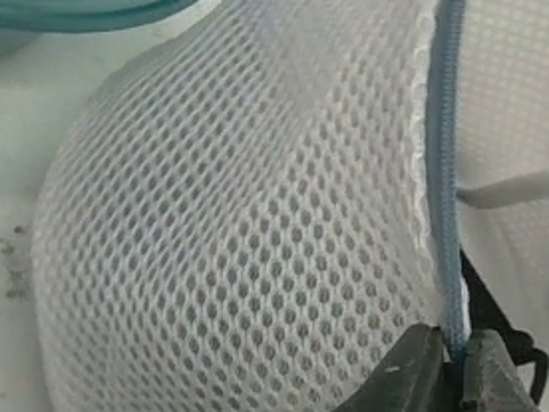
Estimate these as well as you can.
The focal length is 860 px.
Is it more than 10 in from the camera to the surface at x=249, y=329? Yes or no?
No
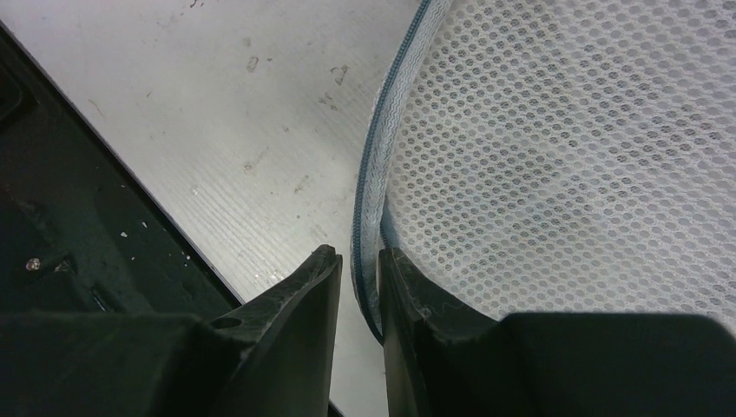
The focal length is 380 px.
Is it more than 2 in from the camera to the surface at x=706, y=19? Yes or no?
Yes
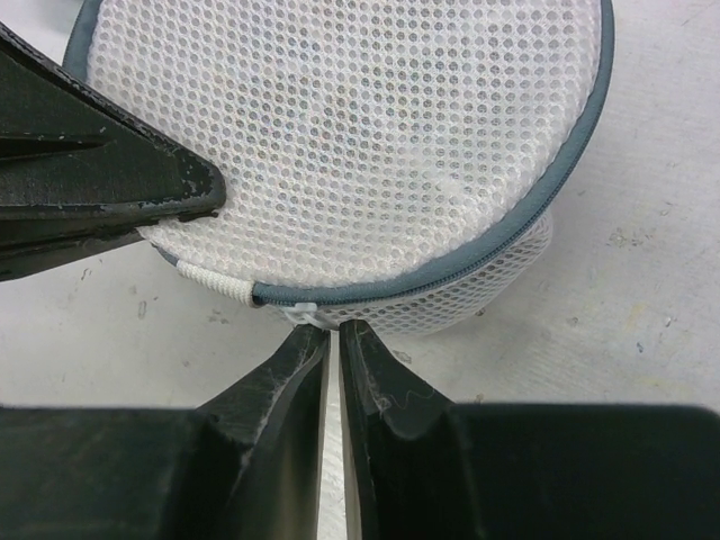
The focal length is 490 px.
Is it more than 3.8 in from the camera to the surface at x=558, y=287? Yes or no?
Yes
